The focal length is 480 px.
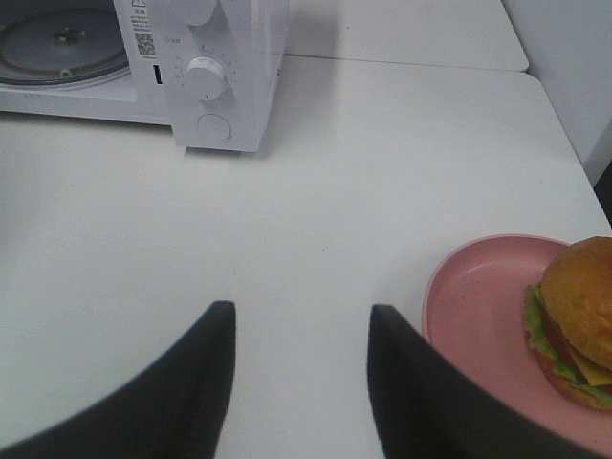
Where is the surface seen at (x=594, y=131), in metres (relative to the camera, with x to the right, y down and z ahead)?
(0.313, -0.088, 0.526)

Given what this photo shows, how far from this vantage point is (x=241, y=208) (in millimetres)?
482

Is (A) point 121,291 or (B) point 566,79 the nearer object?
(A) point 121,291

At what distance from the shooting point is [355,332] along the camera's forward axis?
387 millimetres

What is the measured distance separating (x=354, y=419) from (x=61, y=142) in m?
0.443

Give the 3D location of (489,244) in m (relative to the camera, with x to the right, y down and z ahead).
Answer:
(0.155, 0.027, 0.408)

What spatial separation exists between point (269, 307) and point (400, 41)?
0.475 meters

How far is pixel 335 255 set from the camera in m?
0.440

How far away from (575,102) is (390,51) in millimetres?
249

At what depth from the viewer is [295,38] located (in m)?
0.714

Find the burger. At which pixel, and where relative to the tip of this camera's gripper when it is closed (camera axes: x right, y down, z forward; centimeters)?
(579,320), offset (16.4, 2.8, 18.3)

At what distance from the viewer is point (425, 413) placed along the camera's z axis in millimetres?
97

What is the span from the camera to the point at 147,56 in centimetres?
43.9

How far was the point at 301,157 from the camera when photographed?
535 mm

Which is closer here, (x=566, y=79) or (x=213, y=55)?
(x=213, y=55)

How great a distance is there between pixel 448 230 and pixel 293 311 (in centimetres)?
17.1

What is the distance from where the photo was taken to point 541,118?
0.574 m

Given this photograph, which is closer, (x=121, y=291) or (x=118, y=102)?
(x=121, y=291)

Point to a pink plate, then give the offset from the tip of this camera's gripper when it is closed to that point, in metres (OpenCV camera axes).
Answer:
(478,306), offset (0.134, 0.037, 0.273)
